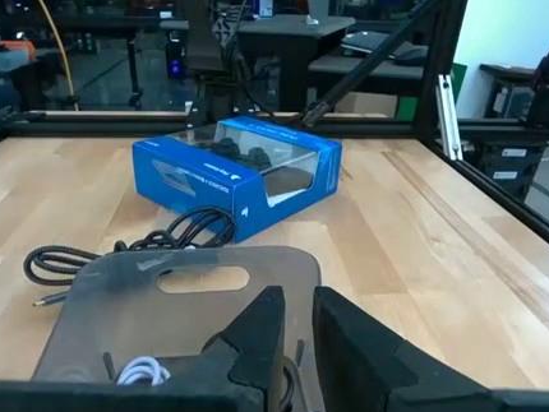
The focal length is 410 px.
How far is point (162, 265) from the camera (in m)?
0.262
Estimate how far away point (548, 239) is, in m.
0.450
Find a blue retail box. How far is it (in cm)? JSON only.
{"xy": [233, 165], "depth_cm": 43.5}
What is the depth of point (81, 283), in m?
0.226
